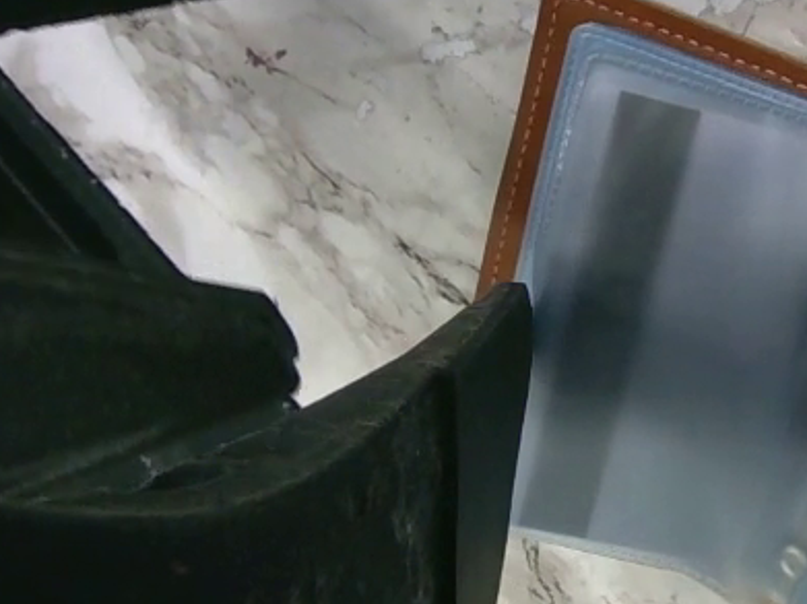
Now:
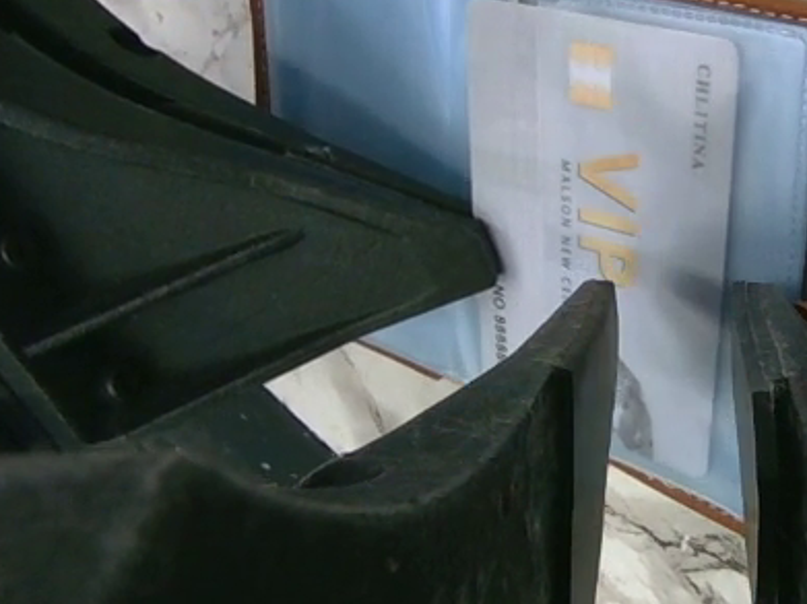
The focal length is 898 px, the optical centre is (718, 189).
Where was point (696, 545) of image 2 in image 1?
out of view
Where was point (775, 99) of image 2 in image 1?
out of view
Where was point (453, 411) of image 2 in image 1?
on the gripper
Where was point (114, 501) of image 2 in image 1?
on the gripper
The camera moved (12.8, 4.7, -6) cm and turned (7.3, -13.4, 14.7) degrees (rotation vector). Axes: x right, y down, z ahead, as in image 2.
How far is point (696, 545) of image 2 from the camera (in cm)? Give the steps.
Match in image 1: out of view, so can't triangulate
Estimated depth ≈ 18.8 cm
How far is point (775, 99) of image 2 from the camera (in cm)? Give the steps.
Match in image 1: out of view, so can't triangulate
Estimated depth ≈ 13.9 cm
